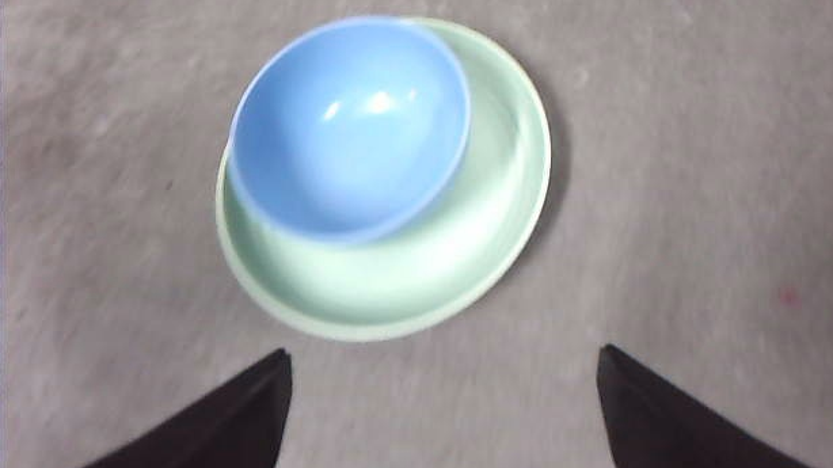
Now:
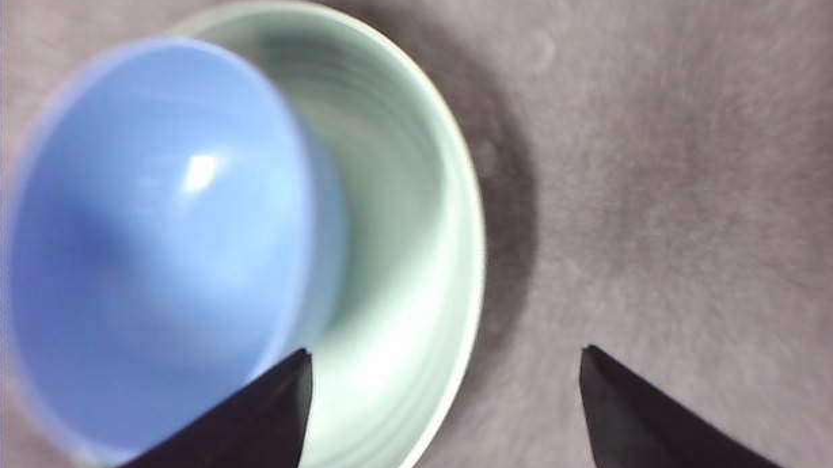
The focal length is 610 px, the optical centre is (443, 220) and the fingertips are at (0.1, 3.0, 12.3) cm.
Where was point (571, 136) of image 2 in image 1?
[595, 124]
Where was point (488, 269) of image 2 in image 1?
[546, 194]
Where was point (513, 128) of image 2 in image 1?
[559, 116]
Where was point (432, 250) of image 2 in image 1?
[502, 178]
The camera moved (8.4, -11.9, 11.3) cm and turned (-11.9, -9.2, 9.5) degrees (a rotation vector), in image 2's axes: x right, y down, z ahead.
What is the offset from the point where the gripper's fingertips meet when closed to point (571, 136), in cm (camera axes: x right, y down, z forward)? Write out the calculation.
Match in image 1: (595, 124)
Lens distortion: small
Corrected for the turn = (595, 124) rotated by (11.9, 9.2, -9.5) degrees = (686, -58)
Disparity in y = -58 - 136 = -194 px
Pixels from centre = -58 - 220 = -278 px
Depth = (focal length * move down - pixels from centre * move ahead) / disparity = (610 * (-11.9) - (-278) * 11.3) / (-194) = (-7259 - (-3141.4)) / (-194) = -4117.6 / (-194) = 21.2 cm
Right of the camera = (x - centre x) * depth / focal length = (571 - 443) * 21.2 / 610 = 4.4 cm
Down from the camera = (y - centre y) * depth / focal length = (136 - 220) * 21.2 / 610 = -2.9 cm
Offset = (right, down, depth) - fingertips = (4.4, -2.9, 21.2) - (0.1, 3.0, 12.3) = (4.3, -5.9, 8.9) cm
Is that point where the fingertips would close? no
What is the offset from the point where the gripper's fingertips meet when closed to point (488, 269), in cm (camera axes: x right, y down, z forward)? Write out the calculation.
Match in image 1: (546, 194)
Lens distortion: small
Corrected for the turn = (546, 194) rotated by (11.9, 9.2, -9.5) degrees = (639, 34)
Disparity in y = 34 - 269 = -235 px
Pixels from centre = 34 - 220 = -186 px
Depth = (focal length * move down - pixels from centre * move ahead) / disparity = (610 * (-11.9) - (-186) * 11.3) / (-235) = (-7259 - (-2101.8)) / (-235) = -5157.2 / (-235) = 21.9 cm
Right of the camera = (x - centre x) * depth / focal length = (488 - 443) * 21.9 / 610 = 1.6 cm
Down from the camera = (y - centre y) * depth / focal length = (269 - 220) * 21.9 / 610 = 1.8 cm
Offset = (right, down, depth) - fingertips = (1.6, 1.8, 21.9) - (0.1, 3.0, 12.3) = (1.5, -1.2, 9.6) cm
Is that point where the fingertips would close? no
